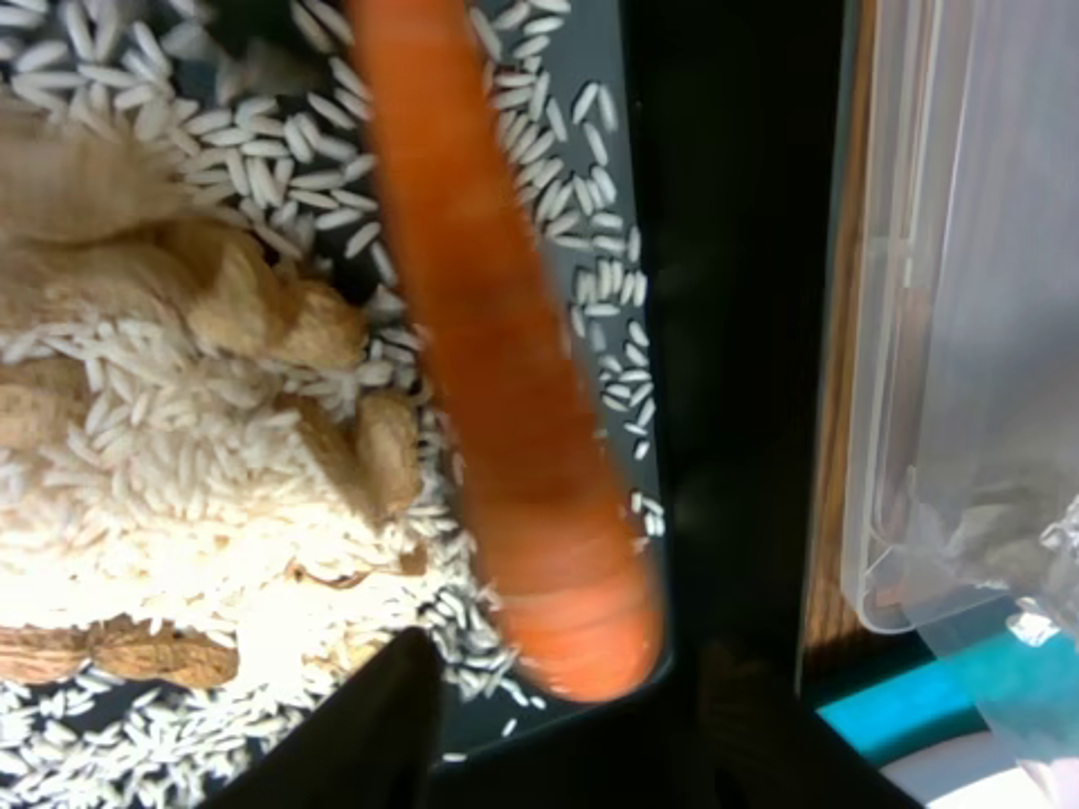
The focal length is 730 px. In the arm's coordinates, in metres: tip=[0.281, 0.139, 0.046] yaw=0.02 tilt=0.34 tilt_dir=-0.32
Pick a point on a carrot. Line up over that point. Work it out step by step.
Carrot: pixel (423, 124)
Where the gripper would land: (481, 446)
Error right in the picture ≈ -0.006 m
Error up in the picture ≈ 0.058 m
Picture right, in the arm's axes = (cos(yaw), sin(yaw)) = (cos(0.02), sin(0.02)) = (1.000, 0.020)
Picture up, in the arm's axes = (-sin(yaw), cos(yaw)) = (-0.020, 1.000)
Move = error right × picture right + error up × picture up = -0.006 × (1.000, 0.020) + 0.058 × (-0.020, 1.000) = (-0.007, 0.058) m
New position = tip + move = (0.281, 0.139) + (-0.007, 0.058) = (0.274, 0.197) m
Length of the move = √((-0.007)² + 0.058²) = 0.058 m
Lined up before moving (within 0.02 m)? 0.058 ≥ 0.02, so no
